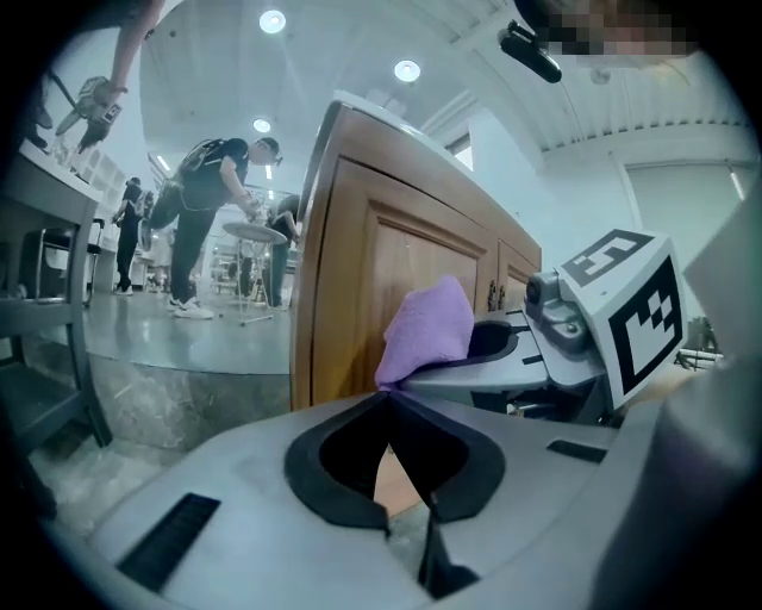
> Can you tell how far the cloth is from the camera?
It's about 12.3 centimetres away.
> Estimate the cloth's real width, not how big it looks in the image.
Best guess: 5.3 centimetres.
